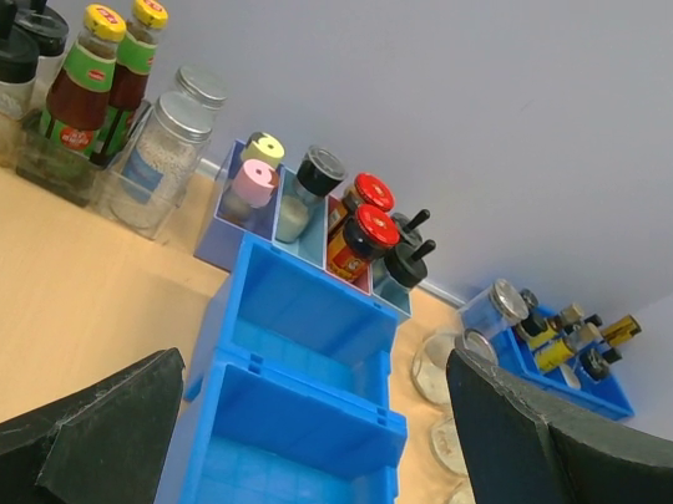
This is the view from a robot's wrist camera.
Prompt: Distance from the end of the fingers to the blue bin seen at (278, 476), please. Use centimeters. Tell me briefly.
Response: From the fingertips, the distance to the blue bin seen at (278, 476) comes to 37 cm.

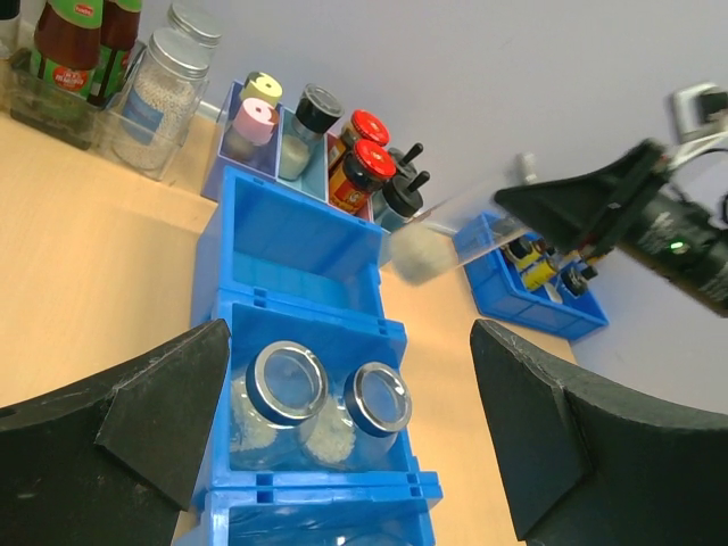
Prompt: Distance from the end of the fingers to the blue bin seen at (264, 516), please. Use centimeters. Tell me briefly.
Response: From the fingertips, the distance to the blue bin seen at (264, 516) comes to 23 cm.

